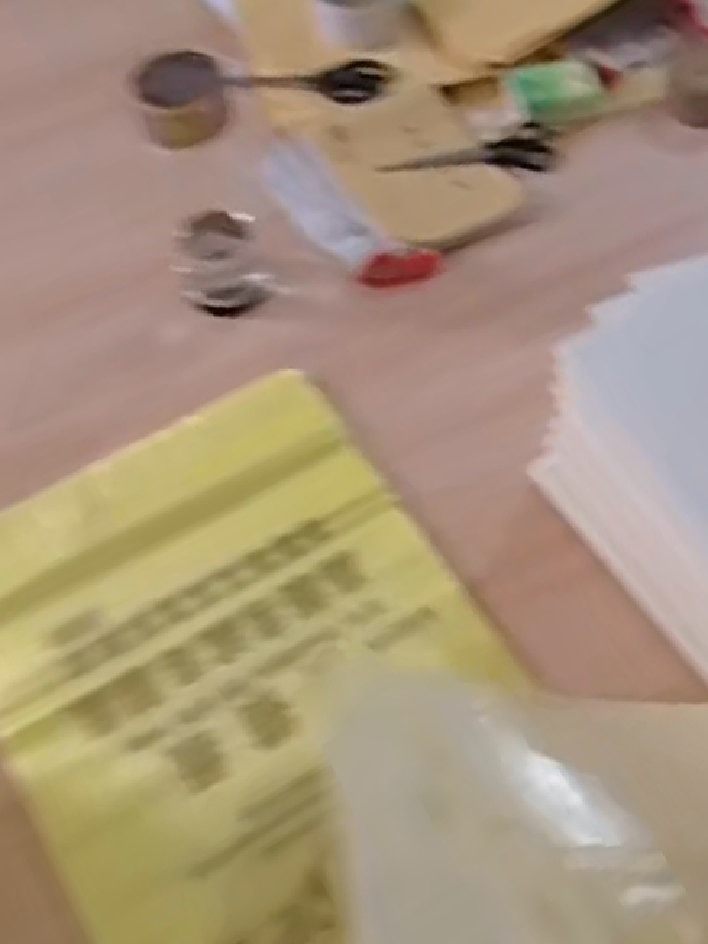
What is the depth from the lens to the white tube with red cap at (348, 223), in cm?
91.1
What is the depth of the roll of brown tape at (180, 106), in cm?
75.1
